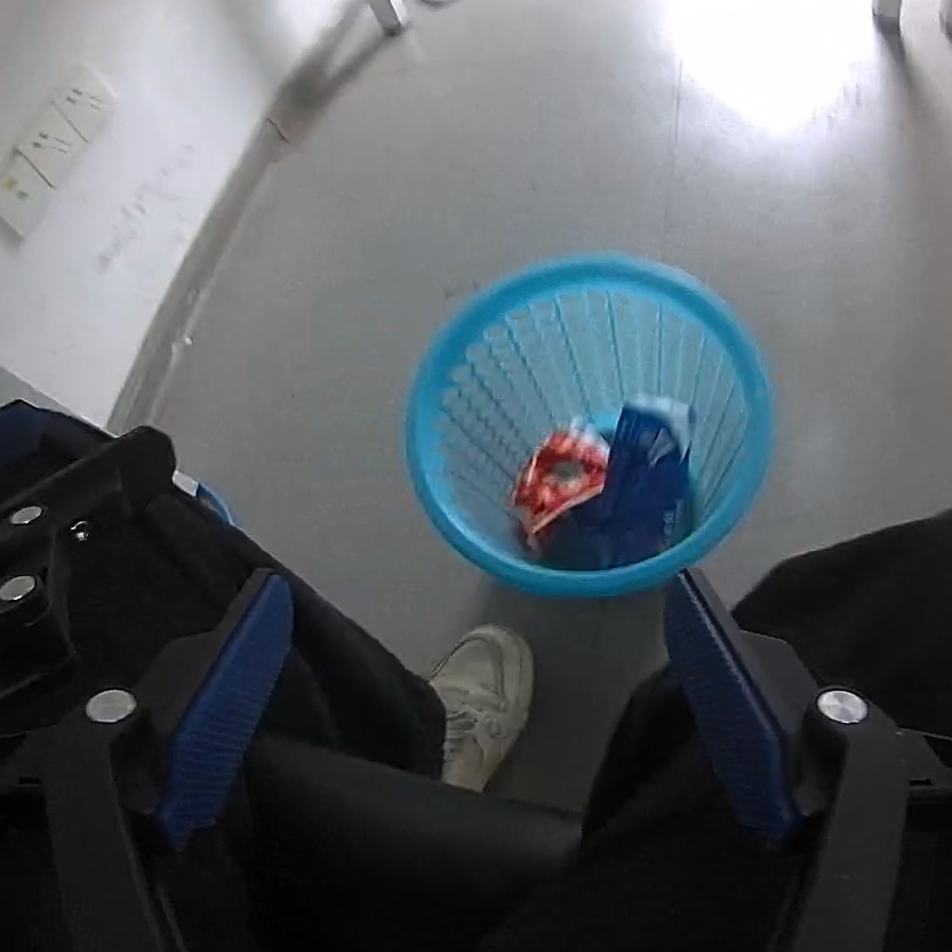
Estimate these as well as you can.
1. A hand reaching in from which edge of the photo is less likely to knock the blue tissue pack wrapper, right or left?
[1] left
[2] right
[1]
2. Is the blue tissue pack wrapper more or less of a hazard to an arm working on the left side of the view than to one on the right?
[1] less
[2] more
[1]
